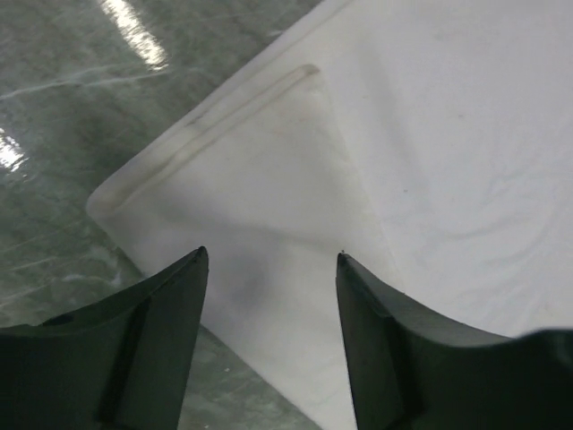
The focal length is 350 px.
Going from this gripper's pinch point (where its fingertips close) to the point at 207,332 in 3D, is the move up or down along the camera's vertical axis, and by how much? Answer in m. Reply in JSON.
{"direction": "down", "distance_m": 0.050}

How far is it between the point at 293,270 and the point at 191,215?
7.3cm

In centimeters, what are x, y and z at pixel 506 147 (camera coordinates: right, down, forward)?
(17.7, -5.6, 27.8)

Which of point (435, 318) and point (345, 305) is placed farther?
point (345, 305)

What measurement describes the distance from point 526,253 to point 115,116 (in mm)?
383

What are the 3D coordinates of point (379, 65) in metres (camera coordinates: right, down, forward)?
(0.053, -0.086, 0.197)

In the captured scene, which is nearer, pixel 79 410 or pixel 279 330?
pixel 79 410

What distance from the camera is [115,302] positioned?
0.09 metres

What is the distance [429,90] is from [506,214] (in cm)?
15.7

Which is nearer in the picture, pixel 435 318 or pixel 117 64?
pixel 435 318

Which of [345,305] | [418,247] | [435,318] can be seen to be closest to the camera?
[435,318]

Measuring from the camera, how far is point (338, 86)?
0.622 ft

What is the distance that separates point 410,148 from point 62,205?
0.650 ft

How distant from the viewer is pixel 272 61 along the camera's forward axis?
168 mm

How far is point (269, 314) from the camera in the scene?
21.8 cm

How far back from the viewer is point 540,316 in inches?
16.43

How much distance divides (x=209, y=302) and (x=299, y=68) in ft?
0.44

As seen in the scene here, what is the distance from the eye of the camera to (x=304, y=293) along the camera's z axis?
226 millimetres

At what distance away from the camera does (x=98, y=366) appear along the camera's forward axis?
0.206 feet

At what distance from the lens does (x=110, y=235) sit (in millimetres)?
161

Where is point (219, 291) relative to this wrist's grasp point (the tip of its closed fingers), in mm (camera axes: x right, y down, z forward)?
(-31, 24, 48)

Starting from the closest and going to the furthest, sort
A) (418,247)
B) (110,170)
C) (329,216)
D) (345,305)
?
(345,305)
(110,170)
(329,216)
(418,247)

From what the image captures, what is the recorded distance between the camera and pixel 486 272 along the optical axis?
32.3 centimetres

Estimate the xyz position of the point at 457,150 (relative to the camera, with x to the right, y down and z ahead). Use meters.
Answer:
(0.123, -0.048, 0.250)

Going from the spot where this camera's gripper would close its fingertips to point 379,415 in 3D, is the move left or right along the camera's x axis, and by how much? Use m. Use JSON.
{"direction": "right", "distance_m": 0.027}

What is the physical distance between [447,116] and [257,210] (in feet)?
0.48

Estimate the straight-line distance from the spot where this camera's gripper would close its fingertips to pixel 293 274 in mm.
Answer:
70
